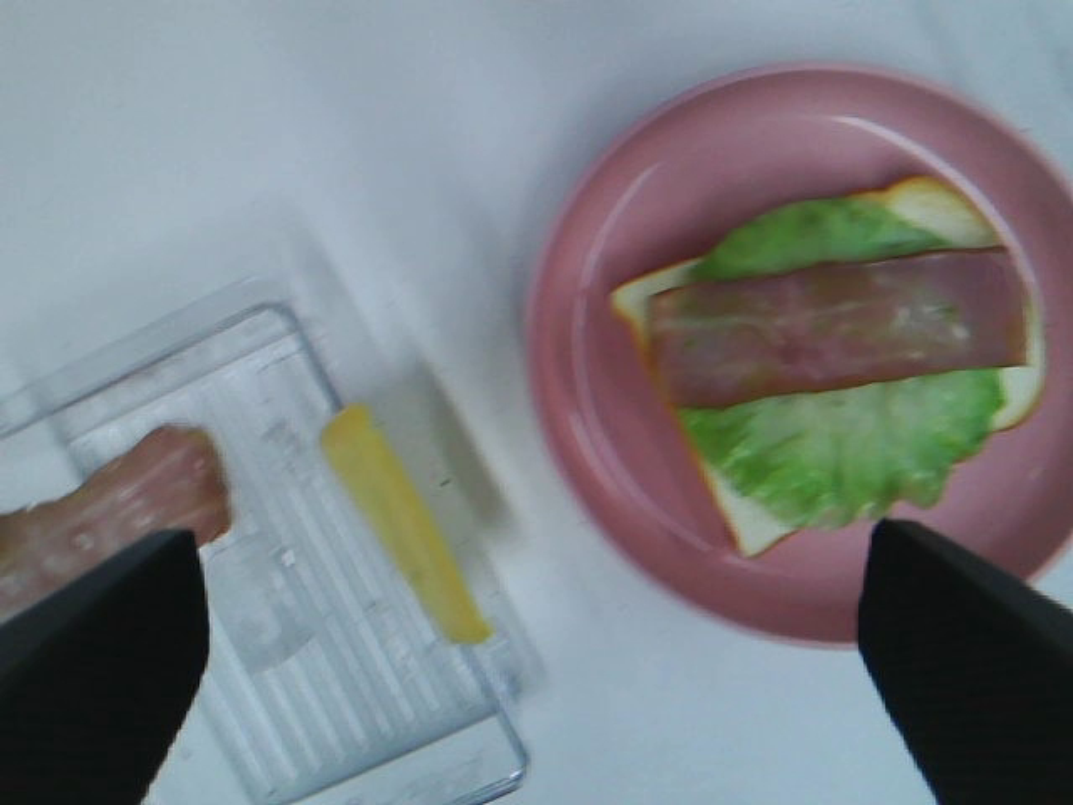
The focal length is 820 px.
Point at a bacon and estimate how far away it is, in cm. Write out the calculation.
Pixel: (832, 326)
Edge pixels: (652, 352), (1024, 299)
Apparent size = √((1024 - 652)² + (352 - 299)²) = 376 px
Real size ≈ 12.4 cm
Distance from the camera = focal length × real size / apparent size = 820 × 12.4 / 376 = 27.0 cm
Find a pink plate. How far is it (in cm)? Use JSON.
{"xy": [755, 141], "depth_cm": 31.1}
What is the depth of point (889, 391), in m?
0.292
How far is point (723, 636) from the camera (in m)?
0.328
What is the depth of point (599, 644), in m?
0.330
